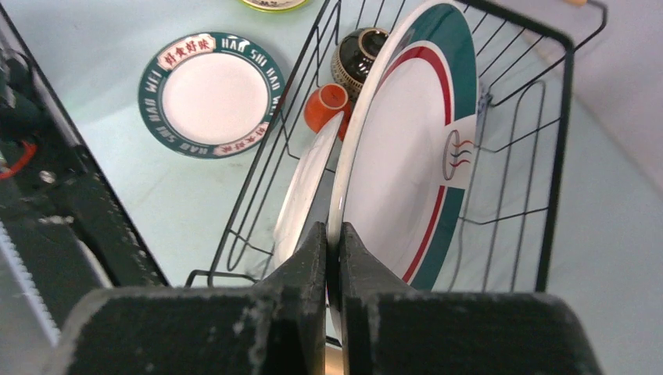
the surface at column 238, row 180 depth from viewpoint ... 18.4in
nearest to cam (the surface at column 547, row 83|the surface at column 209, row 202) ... the surface at column 209, row 202
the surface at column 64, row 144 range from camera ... 17.4in
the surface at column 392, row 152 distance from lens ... 7.8in
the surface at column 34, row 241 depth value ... 16.1in
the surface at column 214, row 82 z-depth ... 19.1in
